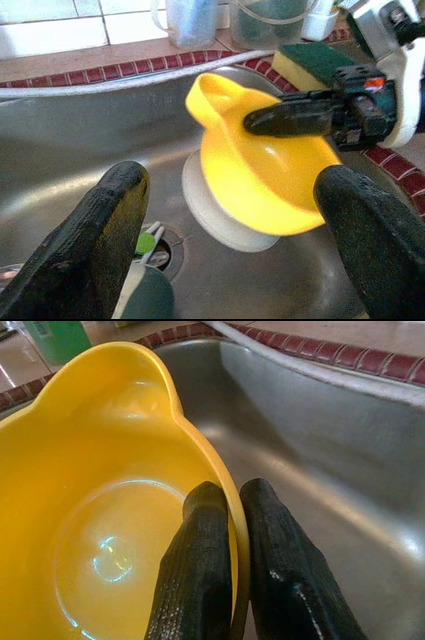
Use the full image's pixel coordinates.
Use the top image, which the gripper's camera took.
Measured point to point, the green sponge near [312, 56] and pixel [125, 305] are 31.0 cm apart.
Comparing how far the green sponge near [312, 56] and pixel [213, 163] are from the camera, the farther is the green sponge near [312, 56].
From the viewpoint of this photo, pixel [278, 306] is 28.5 cm away.
Looking through the camera, pixel [321, 49] is about 31.6 cm away.
Between pixel [167, 135] and pixel [125, 305], the object deeper in the scene is pixel [167, 135].
